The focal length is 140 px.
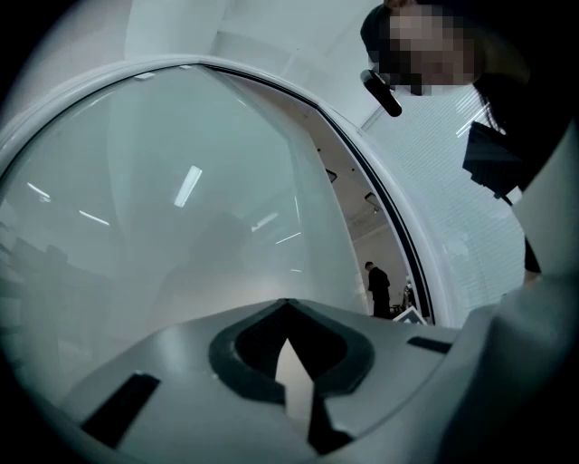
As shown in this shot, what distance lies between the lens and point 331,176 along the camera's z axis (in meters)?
2.082

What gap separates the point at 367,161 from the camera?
48.5cm

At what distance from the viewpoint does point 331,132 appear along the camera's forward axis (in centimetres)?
213.8

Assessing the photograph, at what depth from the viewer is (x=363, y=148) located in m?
0.531

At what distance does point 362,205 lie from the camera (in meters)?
3.996
